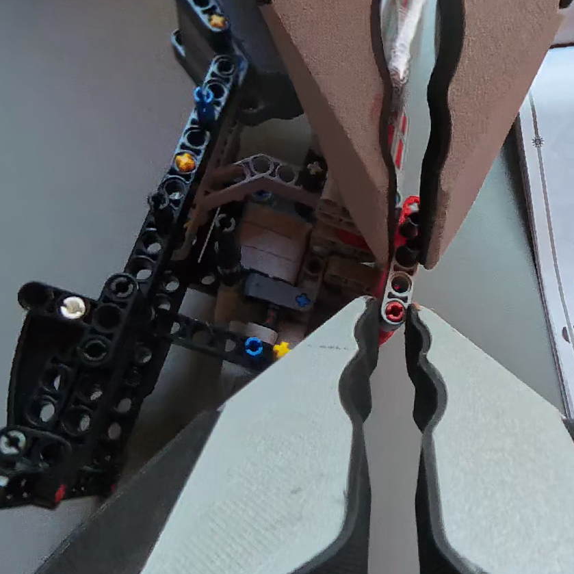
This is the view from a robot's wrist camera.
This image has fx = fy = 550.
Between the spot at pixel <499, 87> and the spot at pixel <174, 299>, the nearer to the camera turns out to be the spot at pixel <499, 87>.
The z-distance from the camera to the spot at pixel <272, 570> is 2.6 in.
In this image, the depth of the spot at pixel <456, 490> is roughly 2.9 in.
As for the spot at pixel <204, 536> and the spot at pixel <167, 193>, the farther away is the spot at pixel <167, 193>.
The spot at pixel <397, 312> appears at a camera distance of 5.7 in.
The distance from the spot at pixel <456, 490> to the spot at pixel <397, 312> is 2.9 in.
